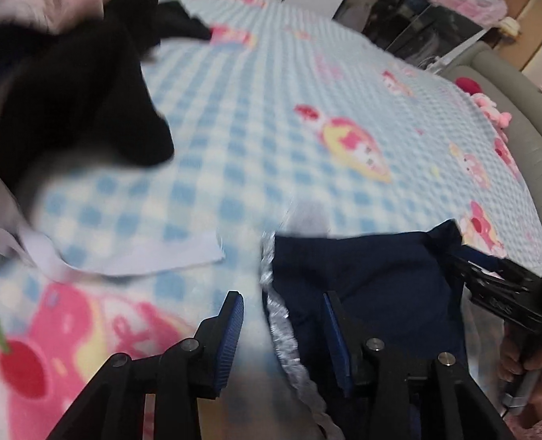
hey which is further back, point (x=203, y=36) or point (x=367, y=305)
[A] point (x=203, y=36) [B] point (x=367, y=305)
A

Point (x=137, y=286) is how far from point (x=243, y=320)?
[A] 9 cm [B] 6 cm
B

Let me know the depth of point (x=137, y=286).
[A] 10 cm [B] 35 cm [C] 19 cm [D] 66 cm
A

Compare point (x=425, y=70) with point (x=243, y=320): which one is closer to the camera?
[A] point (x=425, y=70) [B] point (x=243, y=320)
B

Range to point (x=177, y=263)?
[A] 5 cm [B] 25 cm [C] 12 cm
C

